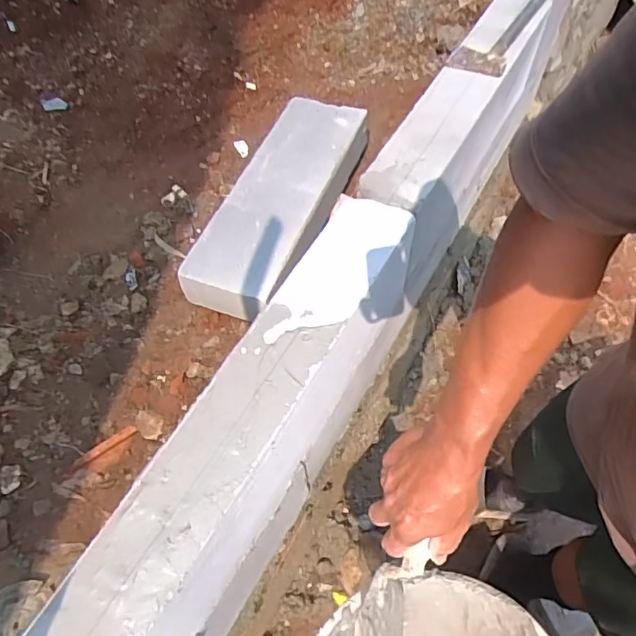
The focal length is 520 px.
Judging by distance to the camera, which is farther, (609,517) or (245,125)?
(245,125)

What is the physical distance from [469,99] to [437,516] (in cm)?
65.6

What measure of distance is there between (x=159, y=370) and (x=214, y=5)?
100.5 cm

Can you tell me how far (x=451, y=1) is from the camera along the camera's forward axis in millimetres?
1494

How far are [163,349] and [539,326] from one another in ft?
2.806

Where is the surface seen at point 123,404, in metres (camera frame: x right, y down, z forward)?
(-0.376, 0.169, 1.016)

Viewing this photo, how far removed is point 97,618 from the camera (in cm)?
47.4

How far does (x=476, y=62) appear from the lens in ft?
2.797

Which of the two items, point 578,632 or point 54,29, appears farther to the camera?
point 54,29

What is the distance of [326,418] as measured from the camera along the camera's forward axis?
2.589ft

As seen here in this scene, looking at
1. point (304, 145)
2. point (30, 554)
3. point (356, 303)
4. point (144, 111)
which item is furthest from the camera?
point (144, 111)

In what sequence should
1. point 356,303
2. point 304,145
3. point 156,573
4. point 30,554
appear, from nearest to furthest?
point 156,573 → point 356,303 → point 30,554 → point 304,145

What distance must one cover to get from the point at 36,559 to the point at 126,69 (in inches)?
43.93

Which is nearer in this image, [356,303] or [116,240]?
[356,303]

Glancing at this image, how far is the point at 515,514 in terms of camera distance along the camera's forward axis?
1077 mm

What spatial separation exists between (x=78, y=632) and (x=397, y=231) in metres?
0.563

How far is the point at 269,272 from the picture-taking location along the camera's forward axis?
40.29 inches

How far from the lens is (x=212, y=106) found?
1354 millimetres

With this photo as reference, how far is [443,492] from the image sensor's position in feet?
1.364

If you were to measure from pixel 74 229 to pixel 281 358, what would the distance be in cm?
83.8

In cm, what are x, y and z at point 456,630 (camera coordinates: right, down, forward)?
(14.9, 33.8, 56.6)

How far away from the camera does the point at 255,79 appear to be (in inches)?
54.98

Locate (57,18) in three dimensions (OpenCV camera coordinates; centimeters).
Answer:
(-67.0, -77.3, 134.9)
